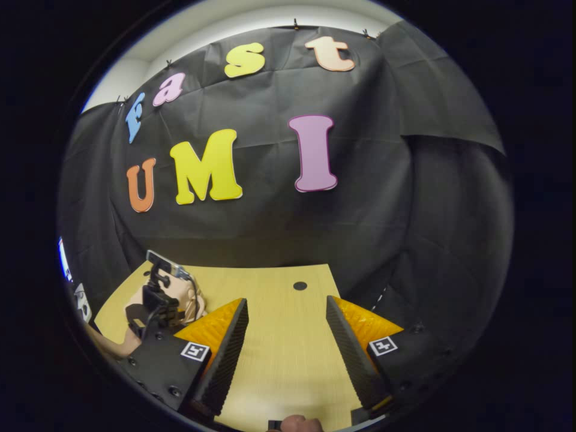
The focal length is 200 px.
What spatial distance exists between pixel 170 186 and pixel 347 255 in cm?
91.4

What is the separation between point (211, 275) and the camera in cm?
83.1

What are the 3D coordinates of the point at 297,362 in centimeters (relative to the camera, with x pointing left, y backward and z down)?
(-3.1, -38.7, 43.7)

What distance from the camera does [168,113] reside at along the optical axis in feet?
2.407

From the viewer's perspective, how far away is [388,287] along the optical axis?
0.996m

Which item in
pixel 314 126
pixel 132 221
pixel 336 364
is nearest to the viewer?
pixel 336 364

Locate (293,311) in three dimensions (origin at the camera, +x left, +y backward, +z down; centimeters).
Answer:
(-2.3, -60.3, 36.5)

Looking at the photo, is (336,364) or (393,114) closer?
(336,364)

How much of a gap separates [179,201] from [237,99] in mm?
584

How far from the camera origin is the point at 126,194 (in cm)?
85.3

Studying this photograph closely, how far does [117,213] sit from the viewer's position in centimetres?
89.2

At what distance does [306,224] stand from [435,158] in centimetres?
69.1

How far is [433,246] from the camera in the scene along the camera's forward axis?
72.9cm

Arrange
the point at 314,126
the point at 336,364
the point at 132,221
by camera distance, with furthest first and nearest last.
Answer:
the point at 132,221 > the point at 314,126 > the point at 336,364

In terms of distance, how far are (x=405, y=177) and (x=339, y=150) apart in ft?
1.147

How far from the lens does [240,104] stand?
70.0cm

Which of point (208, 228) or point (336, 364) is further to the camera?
point (208, 228)

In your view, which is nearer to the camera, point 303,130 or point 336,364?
point 336,364

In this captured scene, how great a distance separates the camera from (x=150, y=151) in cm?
79.8

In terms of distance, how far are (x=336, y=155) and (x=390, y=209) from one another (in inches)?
14.11

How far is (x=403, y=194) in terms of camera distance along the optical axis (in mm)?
824

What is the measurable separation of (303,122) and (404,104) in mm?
557

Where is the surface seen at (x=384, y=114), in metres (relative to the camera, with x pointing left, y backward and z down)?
(-0.444, -0.718, -0.540)
